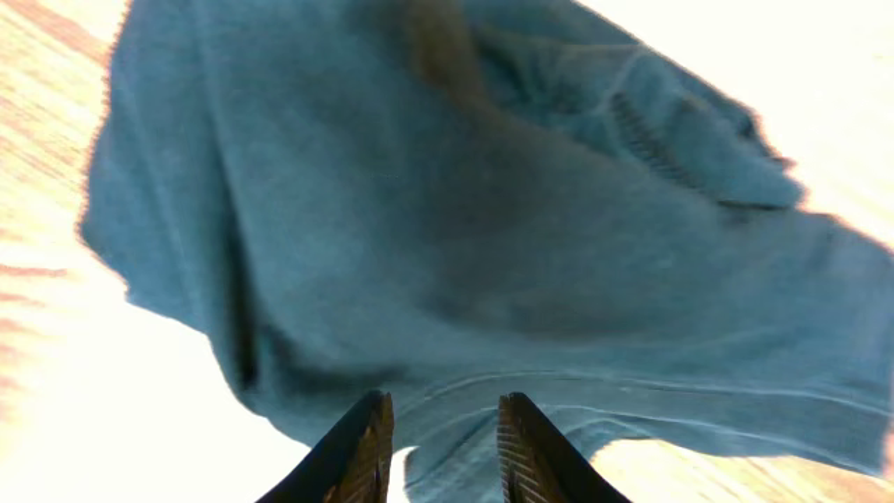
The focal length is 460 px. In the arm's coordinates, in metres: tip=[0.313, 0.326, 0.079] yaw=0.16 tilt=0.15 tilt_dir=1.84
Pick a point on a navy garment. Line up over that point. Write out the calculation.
Navy garment: at (454, 210)
Spot straight below the gripper: (447, 284)
Error right in the image: about 0.002 m
Error up in the image: about 0.028 m
Image right, in the arm's axes = (cos(yaw), sin(yaw)) = (cos(0.16), sin(0.16)) = (0.987, 0.159)
Image up, in the arm's axes = (-sin(yaw), cos(yaw)) = (-0.159, 0.987)
Move = error right * image right + error up * image up = 0.002 * (0.987, 0.159) + 0.028 * (-0.159, 0.987) = (-0.002, 0.028) m
Target = tip + move = (0.313, 0.326) + (-0.002, 0.028) = (0.311, 0.354) m
Distance to move = sqrt((-0.002)^2 + 0.028^2) = 0.028 m
Lined up to begin with (within 0.02 m)? 0.028 >= 0.02, so no
